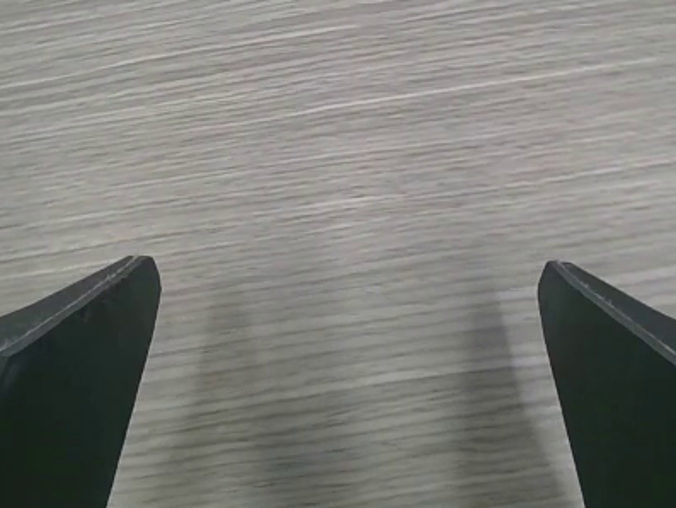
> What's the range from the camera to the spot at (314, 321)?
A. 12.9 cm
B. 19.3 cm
B.
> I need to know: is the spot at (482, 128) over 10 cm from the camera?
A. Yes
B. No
A.
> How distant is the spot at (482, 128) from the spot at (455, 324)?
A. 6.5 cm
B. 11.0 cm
A.
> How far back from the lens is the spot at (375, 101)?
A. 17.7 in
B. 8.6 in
B.
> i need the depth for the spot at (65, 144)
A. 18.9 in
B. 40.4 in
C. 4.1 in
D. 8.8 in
D.
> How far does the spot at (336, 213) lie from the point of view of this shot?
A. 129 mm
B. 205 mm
B.
